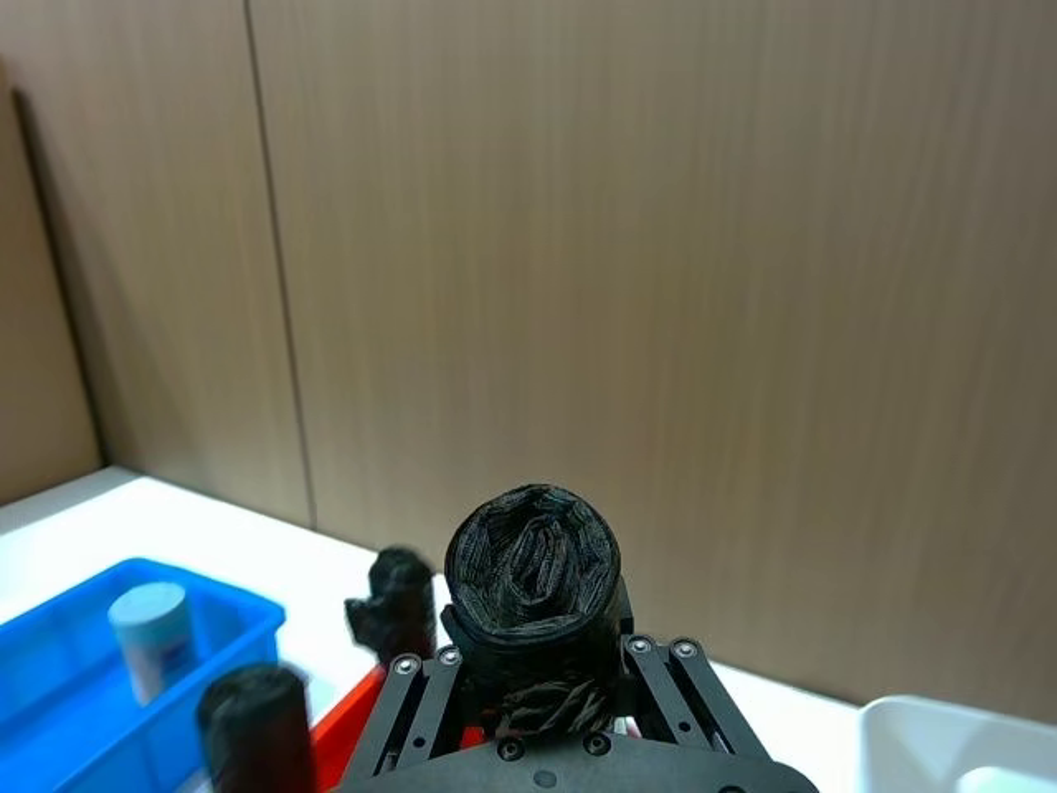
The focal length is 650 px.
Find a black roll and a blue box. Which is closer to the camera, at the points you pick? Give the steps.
Black roll: at (251, 714), depth: about 27.3 cm
Blue box: at (78, 734), depth: about 46.6 cm
Depths: 27.3 < 46.6
Answer: black roll
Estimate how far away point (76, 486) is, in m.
0.84
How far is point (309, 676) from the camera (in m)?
0.53
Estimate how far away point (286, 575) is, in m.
0.66
